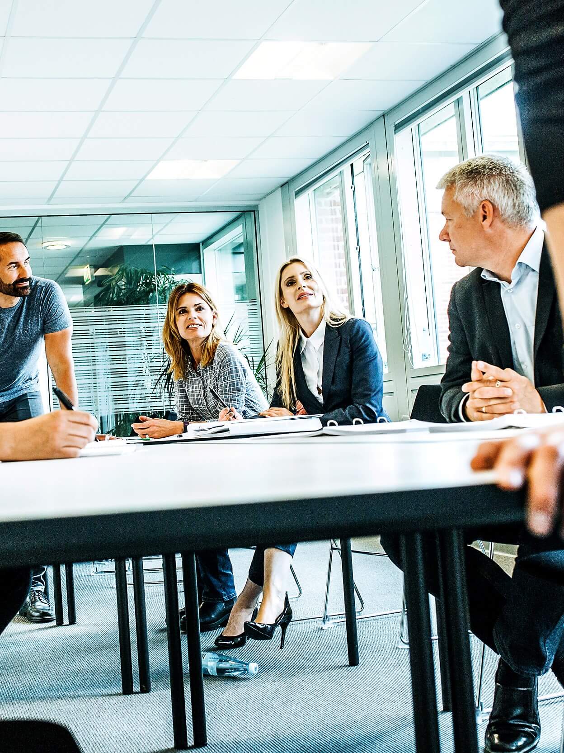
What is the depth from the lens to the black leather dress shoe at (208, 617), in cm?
306.4
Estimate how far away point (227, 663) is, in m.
2.521
